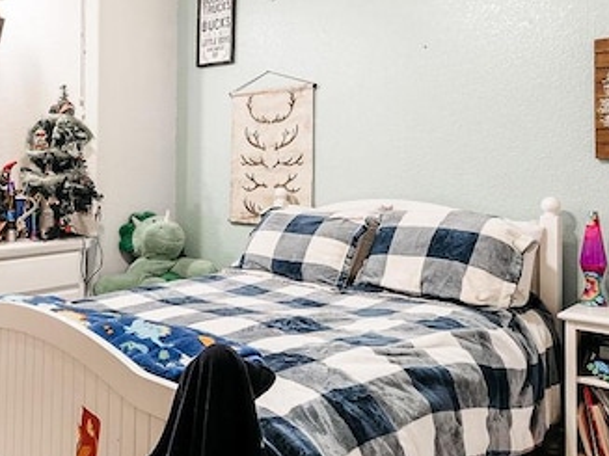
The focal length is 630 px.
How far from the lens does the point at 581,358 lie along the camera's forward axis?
2588mm

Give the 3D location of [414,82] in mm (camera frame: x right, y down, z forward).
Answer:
(510, -702, 3099)

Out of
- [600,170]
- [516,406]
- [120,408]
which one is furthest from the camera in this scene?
[600,170]

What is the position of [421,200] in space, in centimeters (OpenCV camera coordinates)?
(54, -14, 313)

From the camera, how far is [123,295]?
94.5 inches

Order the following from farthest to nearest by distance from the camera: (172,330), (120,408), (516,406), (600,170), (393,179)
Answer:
(393,179), (600,170), (516,406), (172,330), (120,408)

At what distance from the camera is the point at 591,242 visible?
2.62m

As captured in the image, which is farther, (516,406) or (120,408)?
(516,406)

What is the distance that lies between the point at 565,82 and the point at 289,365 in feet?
5.92

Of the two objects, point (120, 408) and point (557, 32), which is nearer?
point (120, 408)

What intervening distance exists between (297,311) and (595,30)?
1.64 m

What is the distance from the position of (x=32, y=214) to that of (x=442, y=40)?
7.45 feet

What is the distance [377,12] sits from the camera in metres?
3.18

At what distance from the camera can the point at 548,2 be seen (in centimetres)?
275

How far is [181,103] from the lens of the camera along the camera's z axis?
158 inches

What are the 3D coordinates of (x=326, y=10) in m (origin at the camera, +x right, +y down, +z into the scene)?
(0.11, -1.16, 3.33)

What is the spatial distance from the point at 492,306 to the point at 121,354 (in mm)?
1520

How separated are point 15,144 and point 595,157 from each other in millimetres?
2935

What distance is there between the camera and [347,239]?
111 inches

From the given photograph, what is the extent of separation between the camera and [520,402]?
226 centimetres

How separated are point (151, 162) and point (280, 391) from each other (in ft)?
8.83

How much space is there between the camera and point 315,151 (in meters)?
3.44

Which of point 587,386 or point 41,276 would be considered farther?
point 41,276
